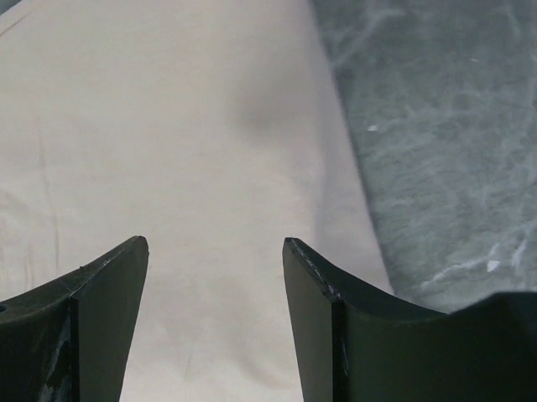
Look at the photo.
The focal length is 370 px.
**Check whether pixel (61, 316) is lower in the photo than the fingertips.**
Yes

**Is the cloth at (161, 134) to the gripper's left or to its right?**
Left

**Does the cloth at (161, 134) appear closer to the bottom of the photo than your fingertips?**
No

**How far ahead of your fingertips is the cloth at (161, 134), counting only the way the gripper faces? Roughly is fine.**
14 centimeters

